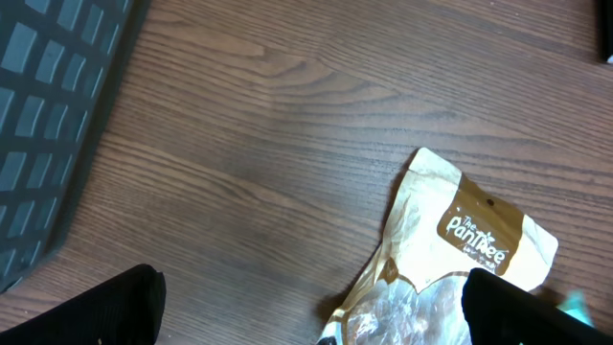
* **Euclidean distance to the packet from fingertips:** 206 millimetres
